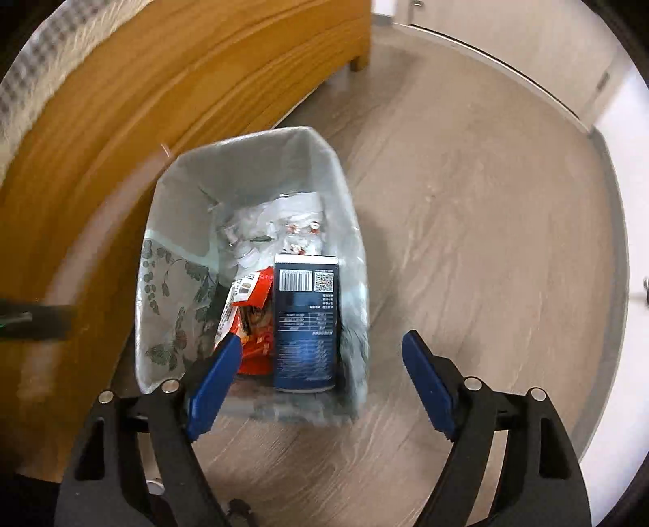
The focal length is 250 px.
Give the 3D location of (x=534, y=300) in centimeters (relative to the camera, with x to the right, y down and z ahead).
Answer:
(19.2, 2.7, 16.5)

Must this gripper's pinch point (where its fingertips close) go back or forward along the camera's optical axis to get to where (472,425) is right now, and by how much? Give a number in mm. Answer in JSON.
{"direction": "back", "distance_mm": 79}

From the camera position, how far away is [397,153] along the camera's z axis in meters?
0.22

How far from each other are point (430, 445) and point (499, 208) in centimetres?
21.9

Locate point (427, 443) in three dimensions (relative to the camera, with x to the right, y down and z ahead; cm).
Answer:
(8.2, 13.6, 14.8)

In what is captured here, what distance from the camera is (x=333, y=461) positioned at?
0.15 m

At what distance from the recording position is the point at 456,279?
0.18 meters

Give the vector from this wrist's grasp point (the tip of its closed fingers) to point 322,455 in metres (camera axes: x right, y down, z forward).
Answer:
(-0.001, 0.104, 0.023)

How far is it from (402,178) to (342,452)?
0.768 feet

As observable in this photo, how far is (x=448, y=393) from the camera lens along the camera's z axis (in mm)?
66

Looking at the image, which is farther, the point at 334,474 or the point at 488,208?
the point at 488,208

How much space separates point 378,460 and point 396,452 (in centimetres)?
1.5

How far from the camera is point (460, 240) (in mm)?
188

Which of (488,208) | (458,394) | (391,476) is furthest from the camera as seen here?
(488,208)

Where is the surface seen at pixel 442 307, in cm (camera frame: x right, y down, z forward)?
(9.1, 2.8, 17.5)

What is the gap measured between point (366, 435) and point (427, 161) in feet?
0.81

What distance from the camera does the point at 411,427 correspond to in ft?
0.51

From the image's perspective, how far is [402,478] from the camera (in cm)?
14.0

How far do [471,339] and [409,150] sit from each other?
0.599ft

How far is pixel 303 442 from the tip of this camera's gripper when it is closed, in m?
0.10

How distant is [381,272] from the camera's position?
0.19 m

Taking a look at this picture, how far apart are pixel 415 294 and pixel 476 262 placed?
6.3 centimetres

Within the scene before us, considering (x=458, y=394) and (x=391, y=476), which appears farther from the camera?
(x=391, y=476)

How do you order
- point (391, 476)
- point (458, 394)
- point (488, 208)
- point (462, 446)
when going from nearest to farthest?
point (462, 446) < point (458, 394) < point (391, 476) < point (488, 208)

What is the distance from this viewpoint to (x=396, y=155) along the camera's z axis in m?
0.21

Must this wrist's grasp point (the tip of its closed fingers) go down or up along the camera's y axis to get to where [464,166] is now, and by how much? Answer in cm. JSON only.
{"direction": "up", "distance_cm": 14.0}
